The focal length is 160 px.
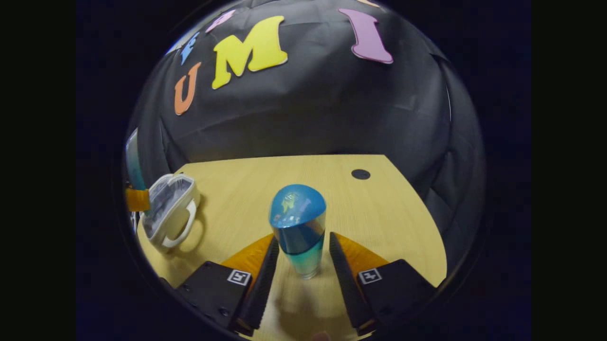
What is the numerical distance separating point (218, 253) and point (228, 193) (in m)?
0.224

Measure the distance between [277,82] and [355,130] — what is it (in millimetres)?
363

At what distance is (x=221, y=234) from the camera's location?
29.1 centimetres

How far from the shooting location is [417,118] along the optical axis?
46.7cm

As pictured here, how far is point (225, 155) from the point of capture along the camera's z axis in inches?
27.45

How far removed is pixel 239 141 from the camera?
0.642 m

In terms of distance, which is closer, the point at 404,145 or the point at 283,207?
the point at 283,207

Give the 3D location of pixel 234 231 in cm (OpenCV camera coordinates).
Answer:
(-14.6, 11.4, 30.1)

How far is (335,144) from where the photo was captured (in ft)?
1.974

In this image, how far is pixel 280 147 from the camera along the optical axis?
63.8 cm

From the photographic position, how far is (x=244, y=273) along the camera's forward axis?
0.074 meters

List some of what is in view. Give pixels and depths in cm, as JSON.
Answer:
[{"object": "wooden table", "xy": [379, 213], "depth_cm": 30.4}]

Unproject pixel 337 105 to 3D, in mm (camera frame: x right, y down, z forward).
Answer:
(134, -333, 499)

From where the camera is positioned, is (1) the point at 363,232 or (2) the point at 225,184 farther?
(2) the point at 225,184

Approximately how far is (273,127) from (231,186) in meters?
0.314

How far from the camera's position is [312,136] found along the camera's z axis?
0.590m

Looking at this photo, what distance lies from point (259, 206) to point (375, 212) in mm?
271
